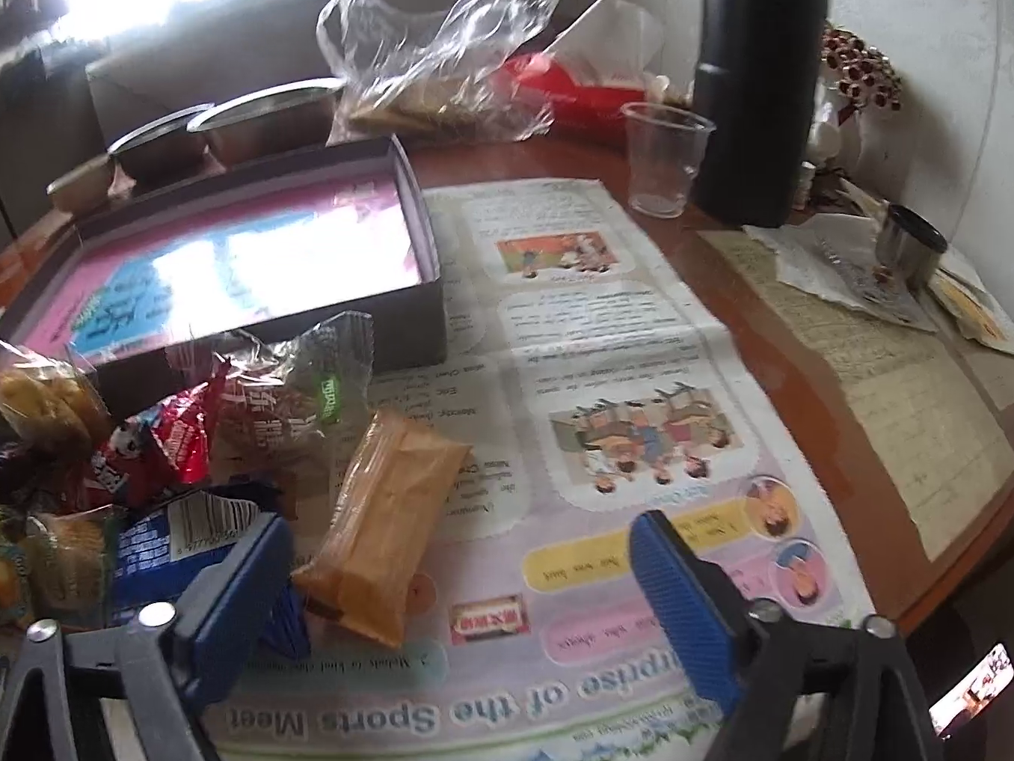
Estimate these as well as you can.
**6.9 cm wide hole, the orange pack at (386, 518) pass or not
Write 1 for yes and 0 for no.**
1

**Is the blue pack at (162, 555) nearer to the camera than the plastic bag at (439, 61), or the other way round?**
Going with the blue pack.

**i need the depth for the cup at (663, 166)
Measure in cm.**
I'd estimate 26.7 cm.

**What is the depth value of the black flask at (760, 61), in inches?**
About 7.8 in from the camera.

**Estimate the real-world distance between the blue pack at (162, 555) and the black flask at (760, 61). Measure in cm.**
~40.7 cm

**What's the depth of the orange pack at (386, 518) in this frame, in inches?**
That's 5.0 in.

